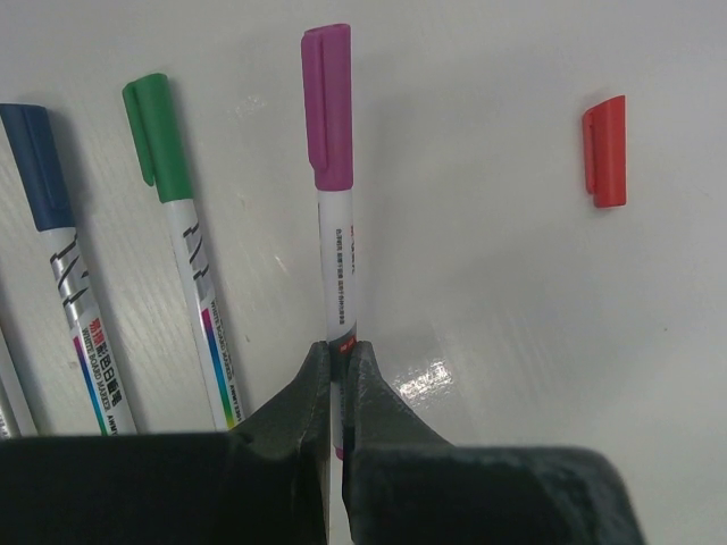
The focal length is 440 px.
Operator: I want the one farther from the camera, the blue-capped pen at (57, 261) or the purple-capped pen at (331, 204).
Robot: The blue-capped pen is the more distant one.
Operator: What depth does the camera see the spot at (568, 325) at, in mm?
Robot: 182 millimeters or so.
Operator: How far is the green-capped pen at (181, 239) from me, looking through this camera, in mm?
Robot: It's about 149 millimeters away.
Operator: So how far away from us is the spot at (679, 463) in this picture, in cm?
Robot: About 19.7 centimeters from the camera.
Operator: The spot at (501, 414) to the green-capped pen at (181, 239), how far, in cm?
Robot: About 14.1 centimeters apart.
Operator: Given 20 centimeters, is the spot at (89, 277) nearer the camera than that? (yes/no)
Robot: Yes
